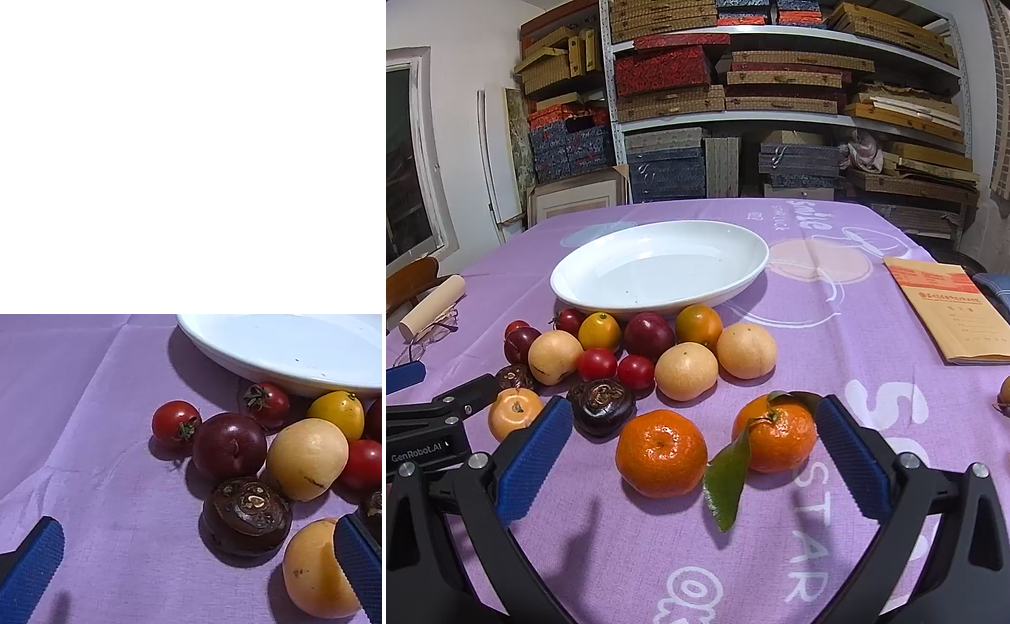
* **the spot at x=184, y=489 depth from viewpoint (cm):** 19
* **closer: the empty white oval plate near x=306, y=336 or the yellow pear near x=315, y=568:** yellow pear
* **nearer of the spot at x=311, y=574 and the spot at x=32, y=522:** spot at x=311, y=574
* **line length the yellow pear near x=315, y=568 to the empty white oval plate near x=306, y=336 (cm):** 25
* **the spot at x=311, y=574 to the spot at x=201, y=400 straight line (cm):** 16
